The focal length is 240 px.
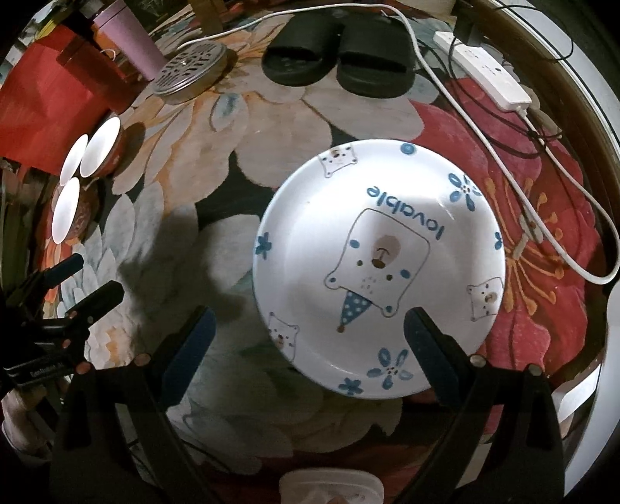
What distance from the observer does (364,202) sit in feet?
0.601

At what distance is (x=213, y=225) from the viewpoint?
232mm

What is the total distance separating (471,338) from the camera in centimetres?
13.1

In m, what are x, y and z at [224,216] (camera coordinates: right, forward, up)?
(-0.083, 0.232, 0.031)

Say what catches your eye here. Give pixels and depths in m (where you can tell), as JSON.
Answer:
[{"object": "pink tumbler", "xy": [128, 42]}, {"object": "white power strip", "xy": [488, 73]}, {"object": "perforated metal lid", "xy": [190, 69], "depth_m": 0.250}]

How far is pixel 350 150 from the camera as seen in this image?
0.544 ft

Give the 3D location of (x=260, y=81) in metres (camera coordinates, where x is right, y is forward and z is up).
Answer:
(-0.063, 0.265, 0.227)

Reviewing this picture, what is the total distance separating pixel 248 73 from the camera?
27.4 centimetres

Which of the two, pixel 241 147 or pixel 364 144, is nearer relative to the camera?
pixel 364 144

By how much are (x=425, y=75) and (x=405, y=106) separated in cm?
8.7

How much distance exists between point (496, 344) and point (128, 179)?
509mm

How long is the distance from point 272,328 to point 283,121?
0.219 m

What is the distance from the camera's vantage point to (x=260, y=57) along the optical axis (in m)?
0.279

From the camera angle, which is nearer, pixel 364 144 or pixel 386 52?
pixel 364 144

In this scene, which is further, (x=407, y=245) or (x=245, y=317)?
(x=245, y=317)

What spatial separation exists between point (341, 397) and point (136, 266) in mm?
272

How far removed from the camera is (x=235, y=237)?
0.226 metres

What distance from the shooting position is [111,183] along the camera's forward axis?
27.6 centimetres
